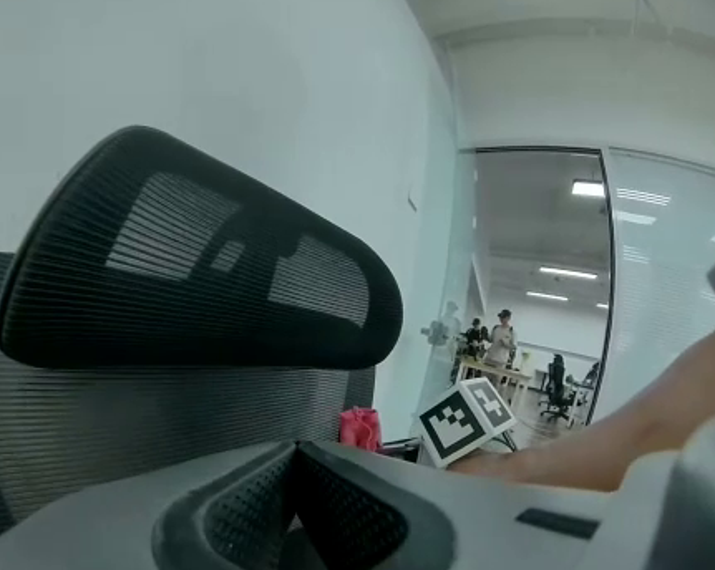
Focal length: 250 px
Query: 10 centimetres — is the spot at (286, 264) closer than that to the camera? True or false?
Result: false
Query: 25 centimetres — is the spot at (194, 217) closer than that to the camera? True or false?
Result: true
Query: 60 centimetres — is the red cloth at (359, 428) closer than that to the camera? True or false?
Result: true
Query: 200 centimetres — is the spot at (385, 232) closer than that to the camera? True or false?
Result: true
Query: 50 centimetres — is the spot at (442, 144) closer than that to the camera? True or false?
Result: false
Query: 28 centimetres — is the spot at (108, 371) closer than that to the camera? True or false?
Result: true
